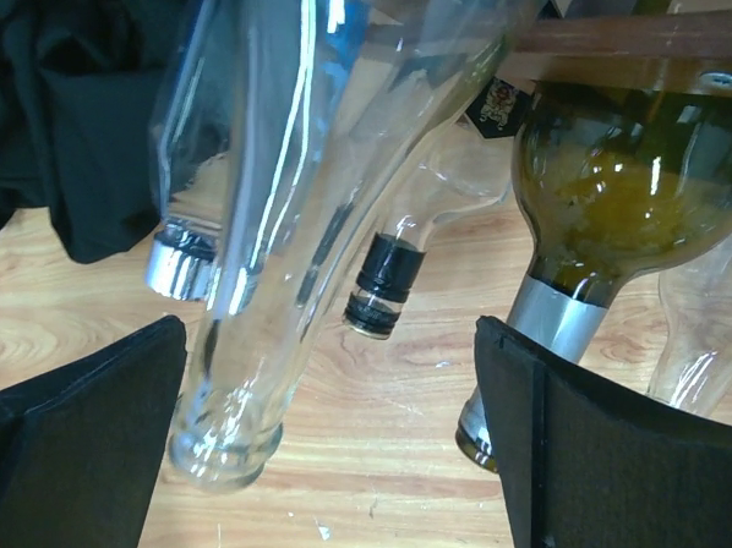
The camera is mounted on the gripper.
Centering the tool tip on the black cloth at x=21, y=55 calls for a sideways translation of 21.8 centimetres to the left.
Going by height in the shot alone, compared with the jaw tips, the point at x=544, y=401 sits lower.
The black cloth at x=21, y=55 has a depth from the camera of 35.4 centimetres.
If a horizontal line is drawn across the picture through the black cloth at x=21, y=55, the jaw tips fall below it.
